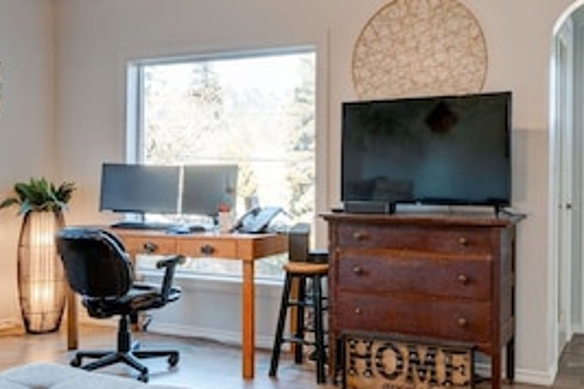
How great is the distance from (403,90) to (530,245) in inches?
43.6

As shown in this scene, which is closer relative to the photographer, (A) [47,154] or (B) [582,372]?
(B) [582,372]

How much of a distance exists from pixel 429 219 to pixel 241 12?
198cm

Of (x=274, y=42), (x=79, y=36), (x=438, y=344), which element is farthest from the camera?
(x=79, y=36)

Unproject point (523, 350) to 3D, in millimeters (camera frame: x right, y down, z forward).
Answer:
(1237, 822, 3274)

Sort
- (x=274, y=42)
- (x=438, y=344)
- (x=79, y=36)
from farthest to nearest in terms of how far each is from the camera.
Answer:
1. (x=79, y=36)
2. (x=274, y=42)
3. (x=438, y=344)

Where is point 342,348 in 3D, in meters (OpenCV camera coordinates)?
(0.27, 0.78, 3.26)

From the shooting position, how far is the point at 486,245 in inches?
113

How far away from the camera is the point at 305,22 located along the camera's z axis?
384 centimetres

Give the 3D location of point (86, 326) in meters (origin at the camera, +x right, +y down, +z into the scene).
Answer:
(-1.42, 0.91, 4.70)

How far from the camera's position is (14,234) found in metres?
4.69

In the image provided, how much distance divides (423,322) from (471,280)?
323 millimetres

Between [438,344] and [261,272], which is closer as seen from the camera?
[438,344]

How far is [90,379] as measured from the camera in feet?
6.96

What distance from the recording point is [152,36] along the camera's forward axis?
4452 millimetres

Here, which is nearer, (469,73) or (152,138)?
(469,73)

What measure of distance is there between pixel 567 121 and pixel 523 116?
0.81 m

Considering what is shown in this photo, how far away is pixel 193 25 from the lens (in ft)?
14.0

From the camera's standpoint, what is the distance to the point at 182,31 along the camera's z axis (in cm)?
432

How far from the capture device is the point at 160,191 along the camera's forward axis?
4.19 meters

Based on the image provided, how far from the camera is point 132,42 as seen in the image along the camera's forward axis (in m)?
4.53

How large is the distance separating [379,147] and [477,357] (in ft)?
4.08

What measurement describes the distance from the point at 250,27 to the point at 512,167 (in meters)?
1.90
